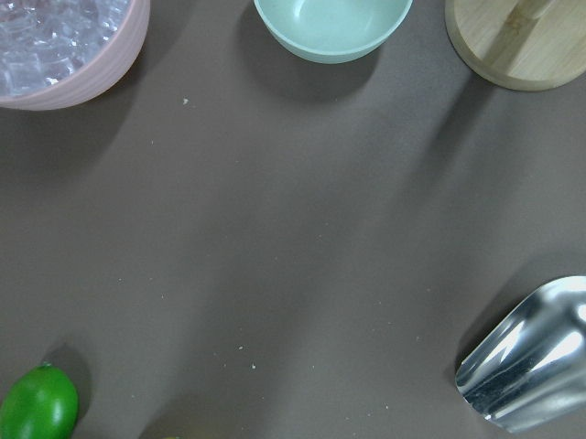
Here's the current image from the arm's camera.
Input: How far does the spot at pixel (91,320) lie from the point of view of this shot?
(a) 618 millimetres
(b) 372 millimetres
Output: (b)
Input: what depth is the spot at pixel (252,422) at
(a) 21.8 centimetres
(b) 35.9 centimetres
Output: (b)
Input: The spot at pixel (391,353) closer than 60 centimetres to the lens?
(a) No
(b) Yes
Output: (b)
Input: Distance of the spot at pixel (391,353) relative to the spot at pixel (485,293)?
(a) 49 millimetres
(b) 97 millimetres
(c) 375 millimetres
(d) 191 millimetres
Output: (b)
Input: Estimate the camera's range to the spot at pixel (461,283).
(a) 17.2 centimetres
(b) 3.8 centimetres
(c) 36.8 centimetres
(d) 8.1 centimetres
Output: (c)
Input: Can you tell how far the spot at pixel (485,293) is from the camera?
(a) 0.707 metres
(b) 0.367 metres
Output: (b)
